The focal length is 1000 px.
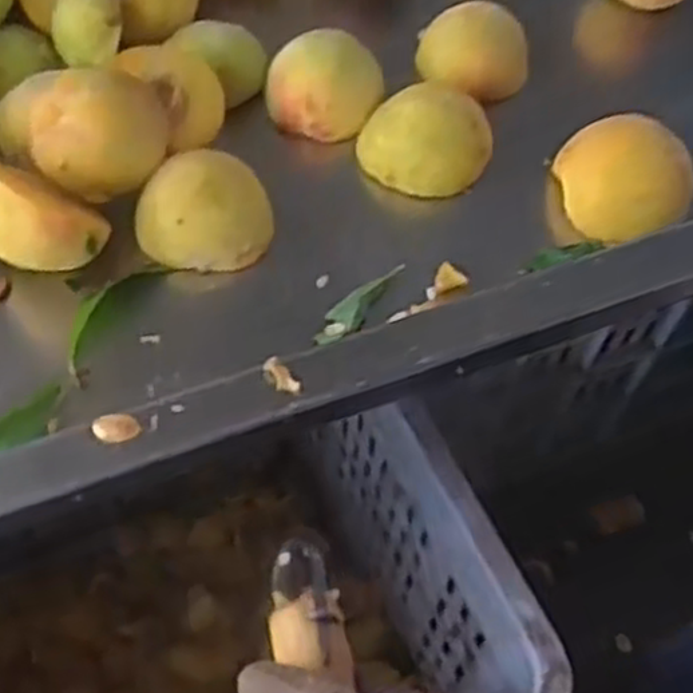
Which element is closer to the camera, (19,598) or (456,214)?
(456,214)

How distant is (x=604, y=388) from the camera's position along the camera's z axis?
2.592 feet

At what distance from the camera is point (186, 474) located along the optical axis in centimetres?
79.1

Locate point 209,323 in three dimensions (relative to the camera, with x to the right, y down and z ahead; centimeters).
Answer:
(-6.6, -1.1, 47.7)

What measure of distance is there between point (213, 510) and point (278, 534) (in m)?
0.06

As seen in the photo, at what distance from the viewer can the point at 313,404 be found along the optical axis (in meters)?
0.39

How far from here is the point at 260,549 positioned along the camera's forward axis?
0.80 metres

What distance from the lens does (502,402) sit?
2.460 ft

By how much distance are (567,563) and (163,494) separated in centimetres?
34.3

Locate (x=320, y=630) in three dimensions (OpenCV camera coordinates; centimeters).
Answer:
(-0.8, 9.0, 31.0)

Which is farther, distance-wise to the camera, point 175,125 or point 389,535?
point 389,535

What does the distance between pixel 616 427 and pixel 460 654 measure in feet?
0.95

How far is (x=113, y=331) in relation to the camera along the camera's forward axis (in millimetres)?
473

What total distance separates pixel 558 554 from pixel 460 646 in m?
0.24

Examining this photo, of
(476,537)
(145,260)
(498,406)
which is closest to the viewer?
(145,260)

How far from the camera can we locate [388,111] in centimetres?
51.9

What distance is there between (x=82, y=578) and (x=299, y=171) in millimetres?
394

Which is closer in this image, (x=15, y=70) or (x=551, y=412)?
(x=15, y=70)

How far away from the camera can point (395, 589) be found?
0.70 meters

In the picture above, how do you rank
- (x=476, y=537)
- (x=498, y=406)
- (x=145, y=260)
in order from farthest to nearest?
(x=498, y=406), (x=476, y=537), (x=145, y=260)

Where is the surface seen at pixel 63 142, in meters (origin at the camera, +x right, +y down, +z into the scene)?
(-0.132, -0.094, 0.468)

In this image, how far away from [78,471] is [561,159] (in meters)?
0.30

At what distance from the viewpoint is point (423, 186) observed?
0.51 meters
